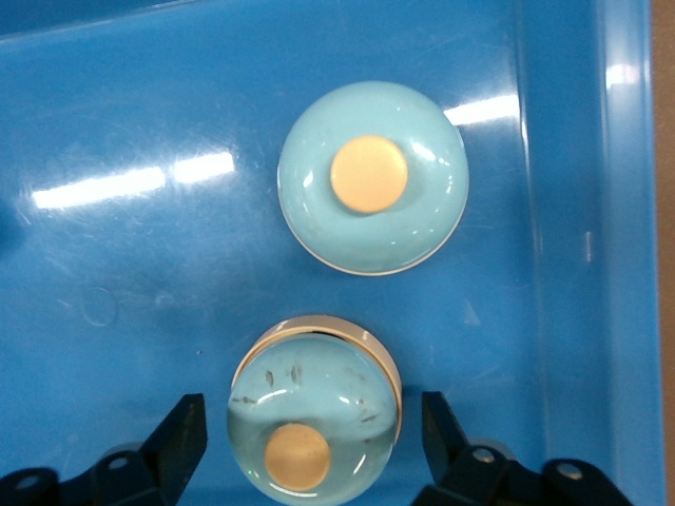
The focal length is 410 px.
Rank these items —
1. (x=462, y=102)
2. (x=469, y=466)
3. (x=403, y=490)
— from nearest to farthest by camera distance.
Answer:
1. (x=469, y=466)
2. (x=462, y=102)
3. (x=403, y=490)

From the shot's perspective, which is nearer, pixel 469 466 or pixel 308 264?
pixel 469 466

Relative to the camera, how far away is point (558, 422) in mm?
145

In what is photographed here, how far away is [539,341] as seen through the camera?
0.147 metres

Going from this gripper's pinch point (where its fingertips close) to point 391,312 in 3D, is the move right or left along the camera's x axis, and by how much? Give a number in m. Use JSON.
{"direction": "right", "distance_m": 0.030}

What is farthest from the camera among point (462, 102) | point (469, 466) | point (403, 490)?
point (403, 490)

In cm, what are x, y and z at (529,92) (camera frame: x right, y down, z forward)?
(6.3, -5.4, 13.5)

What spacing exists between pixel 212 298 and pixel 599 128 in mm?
141

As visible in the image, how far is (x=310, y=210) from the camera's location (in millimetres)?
116

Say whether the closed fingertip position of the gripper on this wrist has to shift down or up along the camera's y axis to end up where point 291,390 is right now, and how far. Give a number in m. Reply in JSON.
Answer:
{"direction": "up", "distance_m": 0.019}

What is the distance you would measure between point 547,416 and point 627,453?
0.030m

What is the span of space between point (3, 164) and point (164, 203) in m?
0.069

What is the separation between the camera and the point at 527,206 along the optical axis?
5.57 inches

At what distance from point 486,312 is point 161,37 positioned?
0.512 feet

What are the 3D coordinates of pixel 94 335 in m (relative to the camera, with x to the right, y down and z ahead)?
(-0.102, 0.034, 0.168)

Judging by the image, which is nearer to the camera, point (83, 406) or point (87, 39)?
point (87, 39)

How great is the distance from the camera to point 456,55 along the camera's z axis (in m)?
0.139

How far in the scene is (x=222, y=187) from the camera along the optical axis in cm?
15.4

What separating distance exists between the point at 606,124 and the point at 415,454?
13.2 cm

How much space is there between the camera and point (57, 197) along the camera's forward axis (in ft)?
0.529

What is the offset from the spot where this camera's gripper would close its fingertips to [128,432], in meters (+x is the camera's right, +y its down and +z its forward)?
(-0.080, 0.016, 0.009)

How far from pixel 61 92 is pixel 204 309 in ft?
0.328

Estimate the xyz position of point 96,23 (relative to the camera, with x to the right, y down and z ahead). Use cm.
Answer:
(-9.1, -8.6, 15.0)

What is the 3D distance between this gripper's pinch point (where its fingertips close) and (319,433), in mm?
46

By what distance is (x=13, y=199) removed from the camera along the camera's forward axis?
0.537 feet

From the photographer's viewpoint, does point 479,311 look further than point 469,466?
Yes

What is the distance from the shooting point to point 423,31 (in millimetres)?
139
